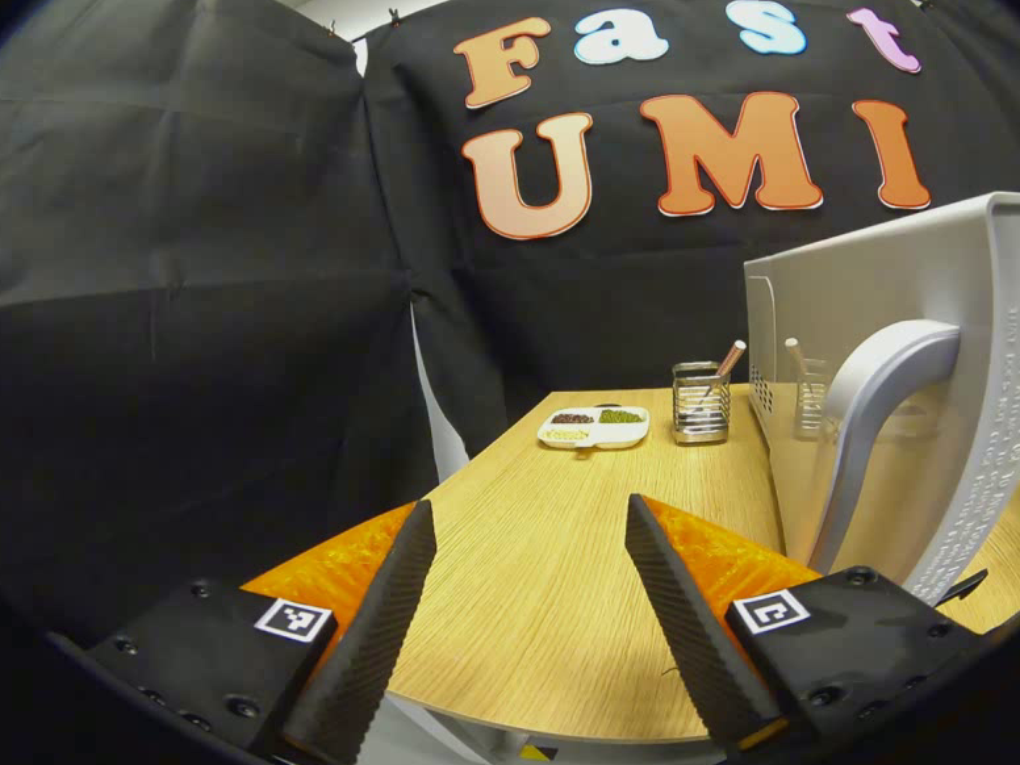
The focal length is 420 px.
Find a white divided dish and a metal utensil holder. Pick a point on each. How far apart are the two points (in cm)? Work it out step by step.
White divided dish: pixel (593, 423), depth: about 64.2 cm
Metal utensil holder: pixel (701, 400), depth: about 54.2 cm
Gap in the image plane: about 14.9 cm
Depth gap = 64.2 - 54.2 = 10.0 cm
Distance = sqrt(gap in the image plane^2 + depth gap^2) = sqrt(14.9^2 + 10.0^2) = 17.9 cm
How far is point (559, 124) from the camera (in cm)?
83.9
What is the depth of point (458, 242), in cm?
102.0
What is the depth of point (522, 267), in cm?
93.2
